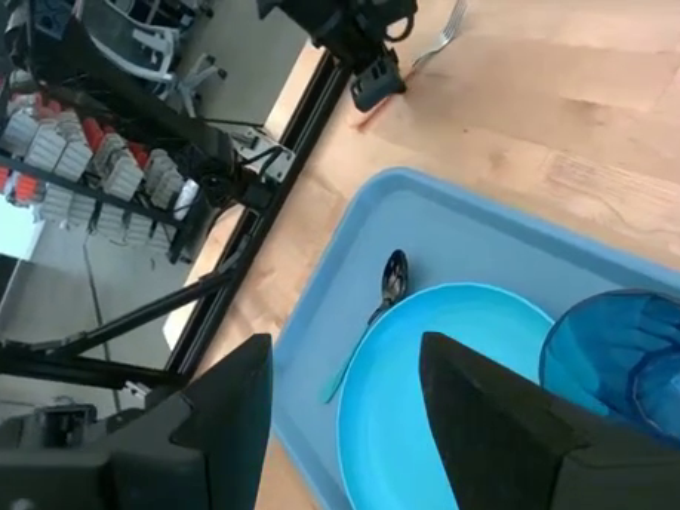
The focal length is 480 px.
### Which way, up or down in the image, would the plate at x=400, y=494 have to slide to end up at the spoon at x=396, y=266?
up

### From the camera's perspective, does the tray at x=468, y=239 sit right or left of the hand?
right

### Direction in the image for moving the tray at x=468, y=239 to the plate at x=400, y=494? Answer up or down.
down

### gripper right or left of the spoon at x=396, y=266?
left

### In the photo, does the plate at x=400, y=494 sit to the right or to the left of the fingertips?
right

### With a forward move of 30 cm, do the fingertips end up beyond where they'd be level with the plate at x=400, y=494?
Yes.

